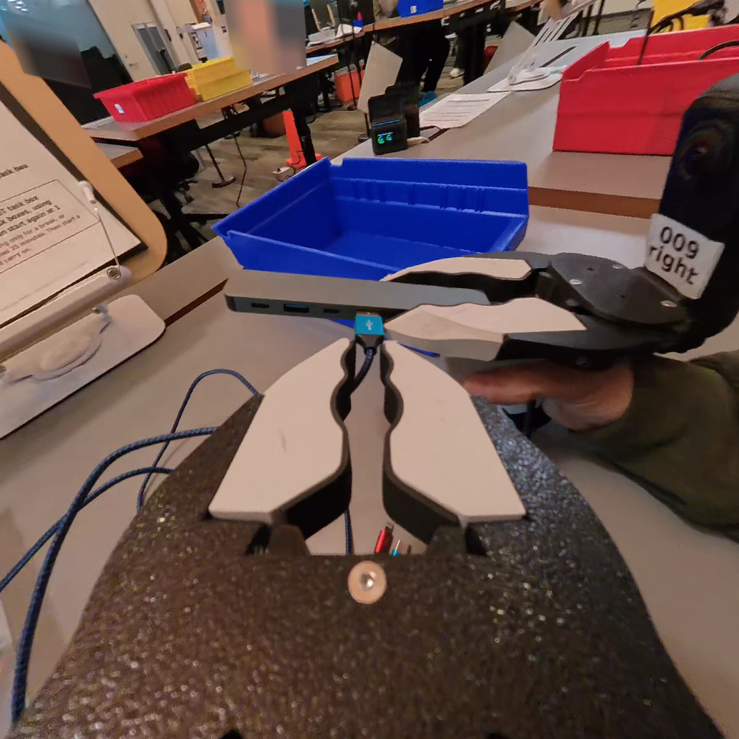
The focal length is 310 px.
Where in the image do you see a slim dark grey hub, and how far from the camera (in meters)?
[352, 288], 0.161 meters

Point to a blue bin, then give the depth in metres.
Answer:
[375, 216], 0.459 metres

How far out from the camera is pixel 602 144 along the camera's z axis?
0.486 meters

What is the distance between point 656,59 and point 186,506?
0.883 m

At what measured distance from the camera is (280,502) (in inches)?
2.54

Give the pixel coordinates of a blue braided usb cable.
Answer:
(116, 454)

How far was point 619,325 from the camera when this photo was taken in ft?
0.477

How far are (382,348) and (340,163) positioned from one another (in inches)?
28.91

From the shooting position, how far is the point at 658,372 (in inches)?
6.76

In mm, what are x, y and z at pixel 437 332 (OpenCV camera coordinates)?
(32, -17, 145)

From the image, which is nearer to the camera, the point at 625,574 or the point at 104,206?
the point at 625,574

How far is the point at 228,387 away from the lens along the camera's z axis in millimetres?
332

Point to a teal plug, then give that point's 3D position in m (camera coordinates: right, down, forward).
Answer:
(369, 323), at (0.000, -0.022, 0.148)

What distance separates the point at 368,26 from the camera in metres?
2.455

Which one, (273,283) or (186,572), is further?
(273,283)

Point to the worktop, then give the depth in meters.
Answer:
[248,360], 0.355 meters

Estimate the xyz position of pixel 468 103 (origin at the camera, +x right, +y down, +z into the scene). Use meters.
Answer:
(0.261, -0.699, 0.814)

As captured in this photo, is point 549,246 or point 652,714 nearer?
point 652,714

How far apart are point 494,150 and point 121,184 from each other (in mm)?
600

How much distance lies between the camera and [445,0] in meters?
2.522

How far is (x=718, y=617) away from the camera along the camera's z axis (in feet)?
0.526

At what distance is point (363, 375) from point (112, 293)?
33.0 cm
